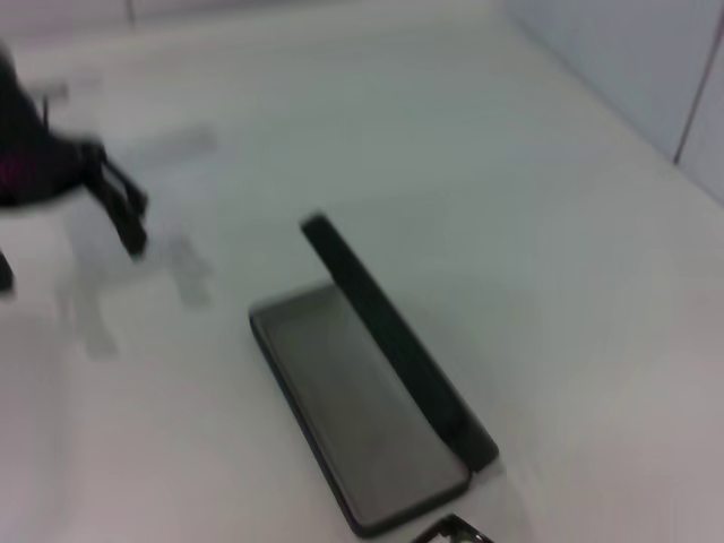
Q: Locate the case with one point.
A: (373, 396)
